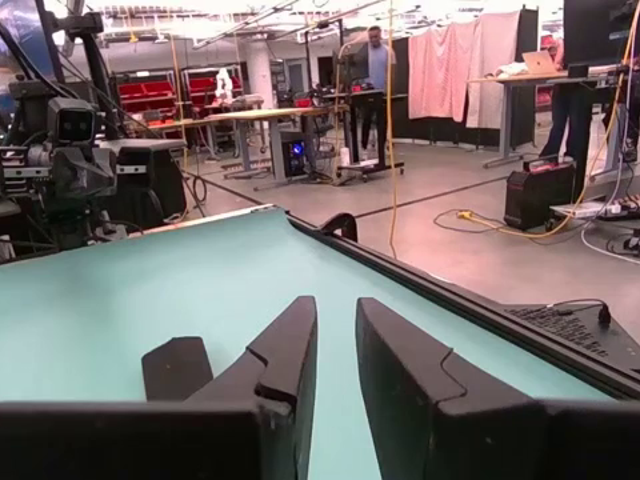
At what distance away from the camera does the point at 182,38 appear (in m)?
4.361

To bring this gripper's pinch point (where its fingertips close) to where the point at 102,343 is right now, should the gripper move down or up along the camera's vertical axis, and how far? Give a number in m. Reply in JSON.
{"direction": "down", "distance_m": 0.091}

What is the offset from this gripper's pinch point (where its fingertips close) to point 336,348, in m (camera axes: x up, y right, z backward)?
(-0.082, 0.011, -0.296)

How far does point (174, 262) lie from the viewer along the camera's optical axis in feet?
2.160

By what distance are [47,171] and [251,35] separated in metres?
4.602

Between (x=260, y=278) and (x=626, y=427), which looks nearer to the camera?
(x=626, y=427)

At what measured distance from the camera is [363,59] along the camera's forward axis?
4122 mm

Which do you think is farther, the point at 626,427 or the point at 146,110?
the point at 146,110

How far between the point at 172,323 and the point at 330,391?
0.216 metres

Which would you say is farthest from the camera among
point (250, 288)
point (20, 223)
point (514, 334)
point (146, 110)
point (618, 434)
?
point (146, 110)

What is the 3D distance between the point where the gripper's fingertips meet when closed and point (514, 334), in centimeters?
33.1

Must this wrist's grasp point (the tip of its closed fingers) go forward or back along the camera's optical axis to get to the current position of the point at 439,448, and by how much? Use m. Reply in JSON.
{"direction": "back", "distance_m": 0.052}

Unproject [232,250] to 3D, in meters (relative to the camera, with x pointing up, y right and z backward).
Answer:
(-0.016, -0.141, -0.687)

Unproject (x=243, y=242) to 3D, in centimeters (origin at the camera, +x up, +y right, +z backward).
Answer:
(-0.3, -12.9, -71.7)

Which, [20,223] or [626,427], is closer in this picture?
[626,427]

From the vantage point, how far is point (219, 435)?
3.4 cm

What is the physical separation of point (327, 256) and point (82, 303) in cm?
33.6

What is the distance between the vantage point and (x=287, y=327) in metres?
0.085

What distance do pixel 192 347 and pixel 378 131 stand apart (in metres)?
4.139

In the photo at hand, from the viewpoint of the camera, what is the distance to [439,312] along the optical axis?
450 mm

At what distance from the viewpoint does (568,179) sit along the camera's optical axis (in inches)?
111.52

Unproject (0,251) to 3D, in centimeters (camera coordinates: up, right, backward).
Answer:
(-2.4, -67.1, -86.0)

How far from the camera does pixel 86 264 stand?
2.240 feet

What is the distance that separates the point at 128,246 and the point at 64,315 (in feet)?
0.823

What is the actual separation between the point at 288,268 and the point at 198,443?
56.4 centimetres

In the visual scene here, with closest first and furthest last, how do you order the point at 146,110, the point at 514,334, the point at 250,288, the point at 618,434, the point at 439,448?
the point at 618,434 < the point at 439,448 < the point at 514,334 < the point at 250,288 < the point at 146,110

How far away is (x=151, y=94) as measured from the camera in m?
4.233
